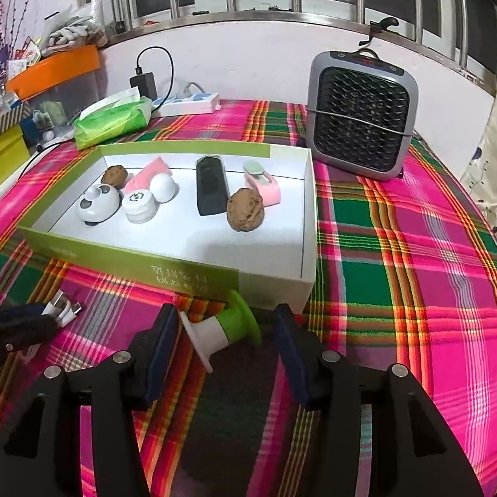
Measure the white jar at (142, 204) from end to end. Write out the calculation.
Real size ≈ 2.7 cm
Edges: (125, 214), (154, 198)
Size in pixels = √((154 − 125)² + (214 − 198)²) = 33 px
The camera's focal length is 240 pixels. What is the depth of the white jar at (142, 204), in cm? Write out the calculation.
Distance from the camera = focal length × real size ÷ size in pixels = 240 × 2.7 ÷ 33 = 19.6 cm
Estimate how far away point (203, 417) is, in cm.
10.1
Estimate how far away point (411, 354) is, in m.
0.106
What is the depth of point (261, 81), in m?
0.445
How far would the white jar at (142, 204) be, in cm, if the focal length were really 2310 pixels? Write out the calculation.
Distance from the camera = focal length × real size ÷ size in pixels = 2310 × 2.7 ÷ 33 = 189.0 cm
